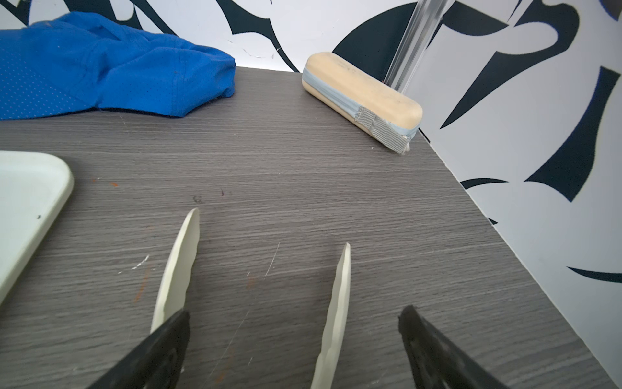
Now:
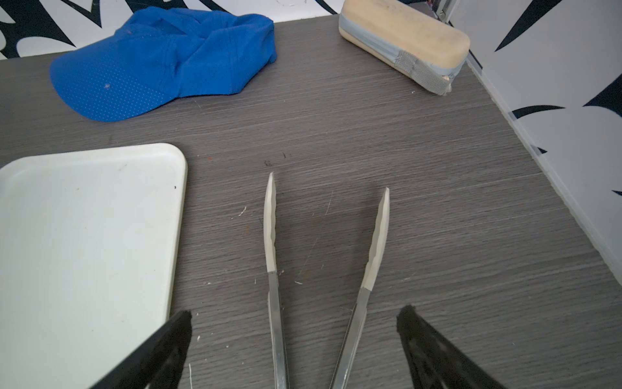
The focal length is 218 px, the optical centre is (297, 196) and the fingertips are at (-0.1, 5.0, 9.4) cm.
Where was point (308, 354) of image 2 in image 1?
out of view
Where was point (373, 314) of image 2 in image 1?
out of view
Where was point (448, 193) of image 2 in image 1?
[416, 257]
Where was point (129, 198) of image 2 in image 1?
out of view
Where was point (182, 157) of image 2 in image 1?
[69, 176]
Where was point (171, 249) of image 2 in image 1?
out of view
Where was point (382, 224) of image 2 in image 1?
[341, 292]
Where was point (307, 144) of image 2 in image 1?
[255, 183]
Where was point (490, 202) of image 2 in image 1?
[462, 272]
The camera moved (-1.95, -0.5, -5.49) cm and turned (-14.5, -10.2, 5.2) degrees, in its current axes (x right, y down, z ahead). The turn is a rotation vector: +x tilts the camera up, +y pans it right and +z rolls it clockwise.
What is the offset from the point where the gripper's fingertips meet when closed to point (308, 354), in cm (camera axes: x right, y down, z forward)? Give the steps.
In image 1: out of view, so can't triangulate
Depth ≈ 17.9 cm
Right of the camera ≈ 0.9 cm
Down from the camera ≈ 12.1 cm
Offset = (right, down, depth) − fingertips = (0.9, 12.1, 17.9) − (-0.1, 5.0, 9.4) = (1.0, 7.1, 8.5) cm
Would the fingertips close on that exact spot? no
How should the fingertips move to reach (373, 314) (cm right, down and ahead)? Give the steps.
In image 1: out of view, so can't triangulate
Depth ≈ 18.9 cm
Right of the camera ≈ 6.6 cm
Down from the camera ≈ 9.7 cm
Offset = (right, down, depth) − fingertips = (6.6, 9.7, 18.9) − (-0.1, 5.0, 9.4) = (6.7, 4.7, 9.5) cm
Would the fingertips close on that exact spot? no
